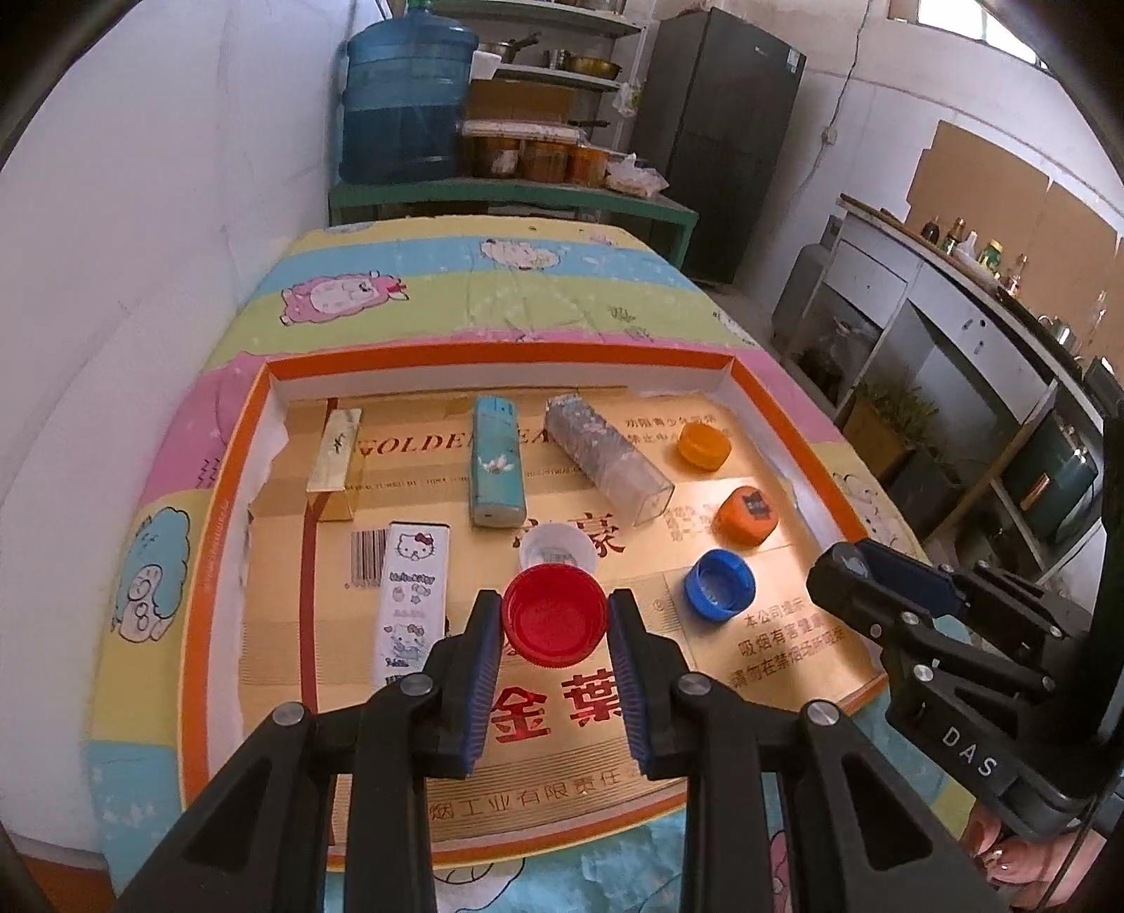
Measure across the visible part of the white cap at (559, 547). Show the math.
Physical size ≈ 3.1 cm
Edge pixels: (520, 544), (596, 551)
Size in pixels = √((596 - 520)² + (551 - 544)²) = 76 px
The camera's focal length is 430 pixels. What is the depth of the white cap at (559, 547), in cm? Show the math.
Distance from the camera = focal length × physical size / size in pixels = 430 × 3.1 / 76 = 17.5 cm
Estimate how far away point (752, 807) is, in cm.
4.4
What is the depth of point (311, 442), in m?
0.199
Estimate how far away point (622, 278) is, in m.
0.427
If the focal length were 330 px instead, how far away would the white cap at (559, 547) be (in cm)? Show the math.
Distance from the camera = focal length × physical size / size in pixels = 330 × 3.1 / 76 = 13.5 cm
